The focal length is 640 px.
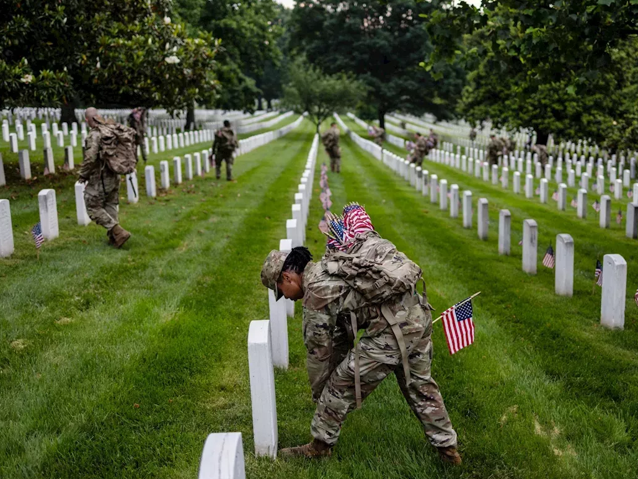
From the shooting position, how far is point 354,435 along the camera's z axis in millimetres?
4807

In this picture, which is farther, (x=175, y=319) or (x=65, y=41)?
(x=65, y=41)

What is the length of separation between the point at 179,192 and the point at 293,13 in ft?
132

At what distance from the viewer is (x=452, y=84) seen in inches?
1941

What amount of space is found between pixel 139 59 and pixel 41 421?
12.3m

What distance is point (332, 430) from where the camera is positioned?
4.25 metres

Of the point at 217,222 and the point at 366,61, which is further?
the point at 366,61

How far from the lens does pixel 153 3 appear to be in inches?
702

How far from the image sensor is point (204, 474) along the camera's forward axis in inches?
108

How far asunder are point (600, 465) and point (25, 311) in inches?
232

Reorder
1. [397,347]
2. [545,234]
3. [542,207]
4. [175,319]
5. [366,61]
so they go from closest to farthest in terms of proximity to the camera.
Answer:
[397,347]
[175,319]
[545,234]
[542,207]
[366,61]

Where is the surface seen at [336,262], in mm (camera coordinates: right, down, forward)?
(111, 147, 4054)

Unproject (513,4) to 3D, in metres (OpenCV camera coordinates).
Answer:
(3.19, -3.87, 10.44)

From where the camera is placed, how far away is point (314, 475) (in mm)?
4268

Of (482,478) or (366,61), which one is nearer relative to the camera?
(482,478)

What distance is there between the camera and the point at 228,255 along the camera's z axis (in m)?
10.5

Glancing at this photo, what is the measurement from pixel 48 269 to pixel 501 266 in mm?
6818

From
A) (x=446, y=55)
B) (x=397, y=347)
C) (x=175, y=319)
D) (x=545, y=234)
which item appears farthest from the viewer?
(x=545, y=234)

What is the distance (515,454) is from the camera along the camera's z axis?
454 cm

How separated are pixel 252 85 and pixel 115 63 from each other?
32.8 meters

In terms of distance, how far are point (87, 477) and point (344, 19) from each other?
51241 millimetres

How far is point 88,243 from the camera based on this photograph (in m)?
10.5

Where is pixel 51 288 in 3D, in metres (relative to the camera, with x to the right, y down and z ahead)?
(-3.25, 0.60, 7.93)
